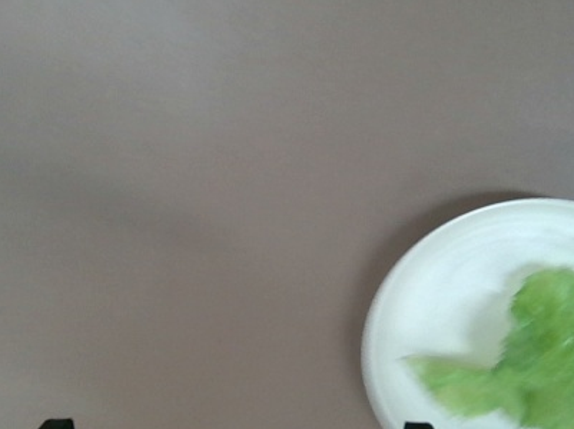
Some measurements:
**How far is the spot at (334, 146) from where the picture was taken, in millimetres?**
417

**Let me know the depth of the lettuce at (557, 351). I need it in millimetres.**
400

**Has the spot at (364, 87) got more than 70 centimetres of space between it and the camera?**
No

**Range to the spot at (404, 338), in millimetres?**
420

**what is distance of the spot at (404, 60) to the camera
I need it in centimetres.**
40

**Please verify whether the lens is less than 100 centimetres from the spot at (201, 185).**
Yes

